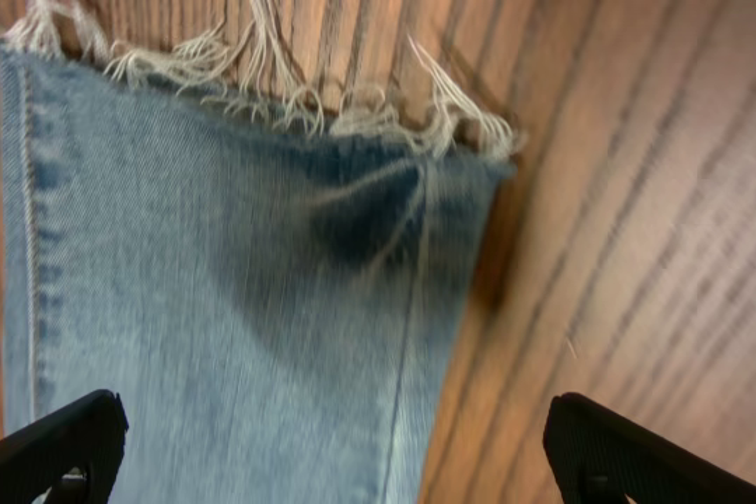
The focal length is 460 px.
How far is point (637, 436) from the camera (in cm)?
7.1
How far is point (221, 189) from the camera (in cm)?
12.2
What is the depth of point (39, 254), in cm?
14.8
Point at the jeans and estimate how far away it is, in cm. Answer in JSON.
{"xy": [241, 256], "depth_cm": 13.0}
